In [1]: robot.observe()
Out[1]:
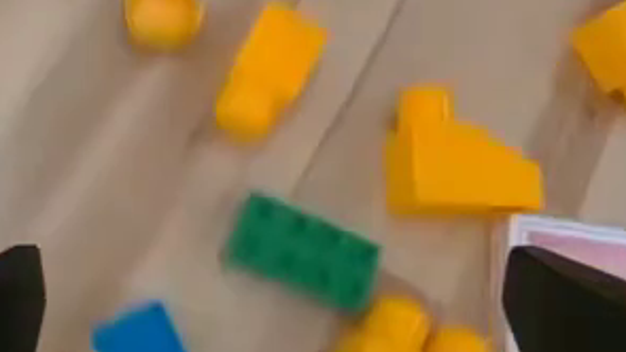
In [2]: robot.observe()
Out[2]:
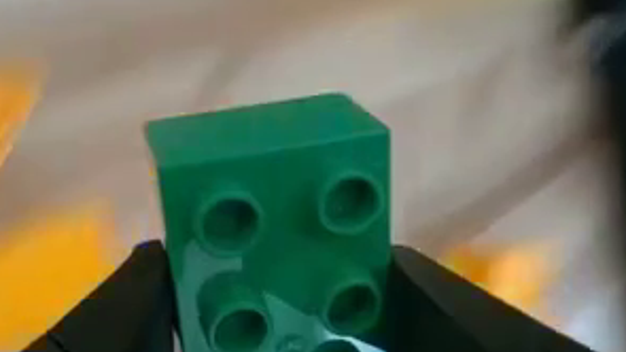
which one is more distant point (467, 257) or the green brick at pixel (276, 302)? Point (467, 257)
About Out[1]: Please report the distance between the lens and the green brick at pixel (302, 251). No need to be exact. About 30 cm
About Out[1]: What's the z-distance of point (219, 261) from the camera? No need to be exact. About 30 cm
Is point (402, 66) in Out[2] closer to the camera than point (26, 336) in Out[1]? Nope
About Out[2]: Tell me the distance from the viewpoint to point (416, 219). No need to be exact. About 35 cm
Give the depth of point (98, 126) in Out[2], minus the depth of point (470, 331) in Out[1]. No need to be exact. -8 cm
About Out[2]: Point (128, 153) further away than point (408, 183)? Nope
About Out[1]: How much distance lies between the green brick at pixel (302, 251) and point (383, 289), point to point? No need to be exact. About 5 cm
